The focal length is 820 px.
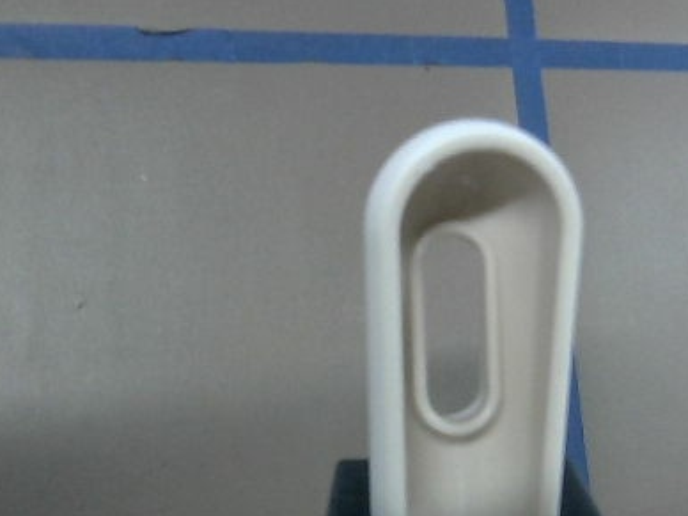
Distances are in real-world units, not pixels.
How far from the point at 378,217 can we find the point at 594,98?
0.539 ft

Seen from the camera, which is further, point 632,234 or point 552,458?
point 632,234

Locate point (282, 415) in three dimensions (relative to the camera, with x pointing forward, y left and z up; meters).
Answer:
(0.223, 0.017, -0.043)

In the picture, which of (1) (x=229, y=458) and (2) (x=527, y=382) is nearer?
(2) (x=527, y=382)

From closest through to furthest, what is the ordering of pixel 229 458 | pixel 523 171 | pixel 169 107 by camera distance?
pixel 523 171 < pixel 229 458 < pixel 169 107

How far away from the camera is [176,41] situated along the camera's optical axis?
243 millimetres

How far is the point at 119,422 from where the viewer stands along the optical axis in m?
0.216

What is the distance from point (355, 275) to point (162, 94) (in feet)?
0.244

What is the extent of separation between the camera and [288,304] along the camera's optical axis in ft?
0.757

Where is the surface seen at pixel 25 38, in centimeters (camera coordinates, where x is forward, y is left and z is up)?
(23.6, 8.7, 6.0)

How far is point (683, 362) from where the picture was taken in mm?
247

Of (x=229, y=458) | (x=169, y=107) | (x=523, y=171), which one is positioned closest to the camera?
(x=523, y=171)

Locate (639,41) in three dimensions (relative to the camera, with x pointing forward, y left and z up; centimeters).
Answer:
(27.1, -9.7, 7.1)

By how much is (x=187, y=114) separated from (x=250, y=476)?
0.103 metres

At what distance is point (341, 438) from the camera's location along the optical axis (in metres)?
0.224

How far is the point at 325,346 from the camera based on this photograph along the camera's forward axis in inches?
9.04

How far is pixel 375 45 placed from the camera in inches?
9.99

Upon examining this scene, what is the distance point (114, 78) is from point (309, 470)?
0.122 m

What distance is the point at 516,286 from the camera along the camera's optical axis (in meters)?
0.141

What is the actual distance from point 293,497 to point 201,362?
1.74 inches

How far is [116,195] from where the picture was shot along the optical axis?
0.230m

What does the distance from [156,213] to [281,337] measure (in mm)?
48

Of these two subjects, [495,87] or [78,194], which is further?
[495,87]
